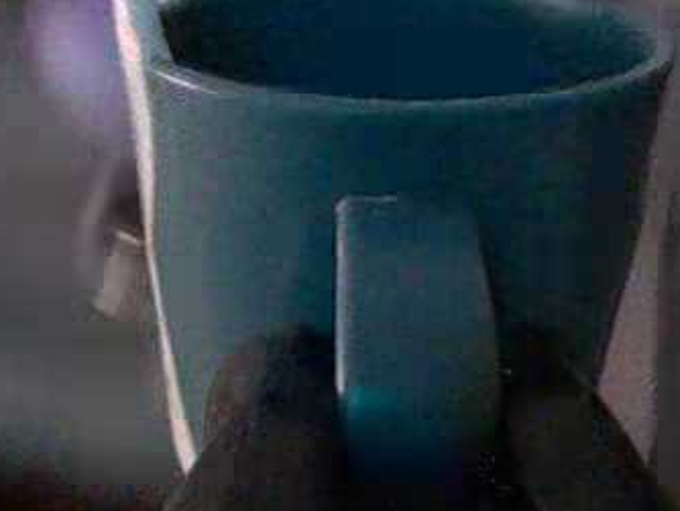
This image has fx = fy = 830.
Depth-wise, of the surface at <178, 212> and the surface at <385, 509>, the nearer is the surface at <385, 509>.
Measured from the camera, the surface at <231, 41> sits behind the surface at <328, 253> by 6.3 cm.
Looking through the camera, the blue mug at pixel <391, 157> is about 8.5 cm away.
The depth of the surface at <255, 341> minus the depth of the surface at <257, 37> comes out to -7.0 cm.
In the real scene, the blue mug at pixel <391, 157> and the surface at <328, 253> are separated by 1.3 cm, point to point.
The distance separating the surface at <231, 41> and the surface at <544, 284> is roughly 8.3 cm.
